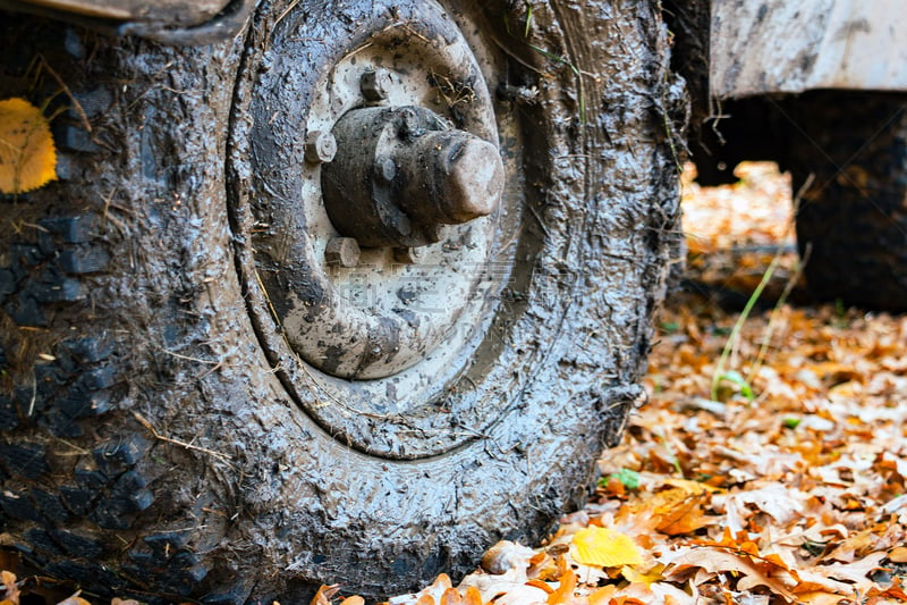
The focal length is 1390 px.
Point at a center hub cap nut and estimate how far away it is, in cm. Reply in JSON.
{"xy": [408, 177], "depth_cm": 105.3}
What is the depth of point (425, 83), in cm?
112.7
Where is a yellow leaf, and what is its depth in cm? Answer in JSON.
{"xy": [604, 548], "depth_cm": 111.4}
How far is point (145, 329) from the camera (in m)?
0.881
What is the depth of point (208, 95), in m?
0.892
